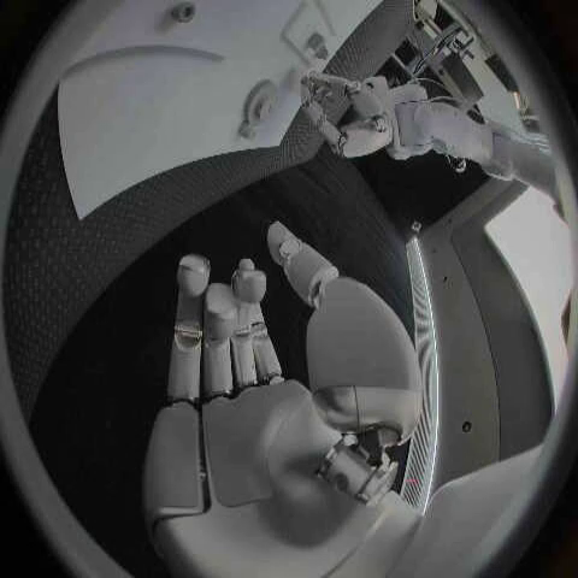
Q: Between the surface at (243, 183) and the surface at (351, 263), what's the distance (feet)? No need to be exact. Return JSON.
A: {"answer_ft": 4}
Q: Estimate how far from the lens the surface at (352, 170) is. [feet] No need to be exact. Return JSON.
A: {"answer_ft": 7}
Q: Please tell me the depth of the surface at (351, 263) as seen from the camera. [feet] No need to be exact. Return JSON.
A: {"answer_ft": 4}
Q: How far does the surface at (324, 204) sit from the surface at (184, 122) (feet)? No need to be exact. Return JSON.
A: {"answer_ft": 5}
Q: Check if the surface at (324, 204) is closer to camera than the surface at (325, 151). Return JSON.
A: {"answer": true}
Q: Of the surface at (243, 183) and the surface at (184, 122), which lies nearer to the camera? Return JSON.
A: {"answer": "surface at (184, 122)"}
